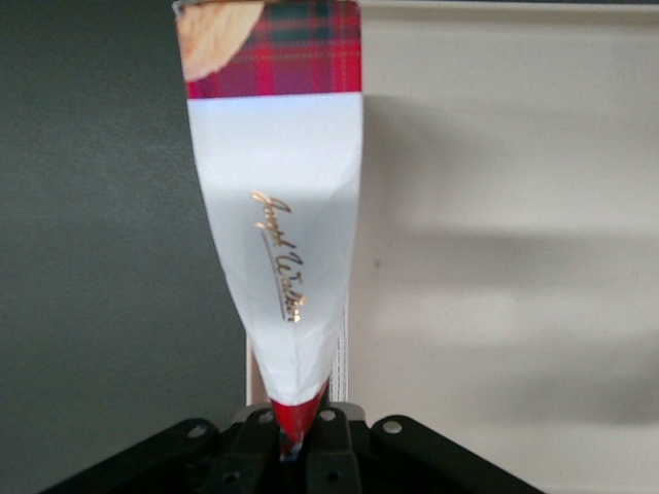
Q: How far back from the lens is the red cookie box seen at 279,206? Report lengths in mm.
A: 98 millimetres
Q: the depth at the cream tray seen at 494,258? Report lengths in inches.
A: 8.5 inches
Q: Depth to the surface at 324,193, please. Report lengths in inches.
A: 3.9 inches
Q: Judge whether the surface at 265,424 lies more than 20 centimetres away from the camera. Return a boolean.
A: False
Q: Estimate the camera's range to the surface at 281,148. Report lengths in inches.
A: 3.8 inches
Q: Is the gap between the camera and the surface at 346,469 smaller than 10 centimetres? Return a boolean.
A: True
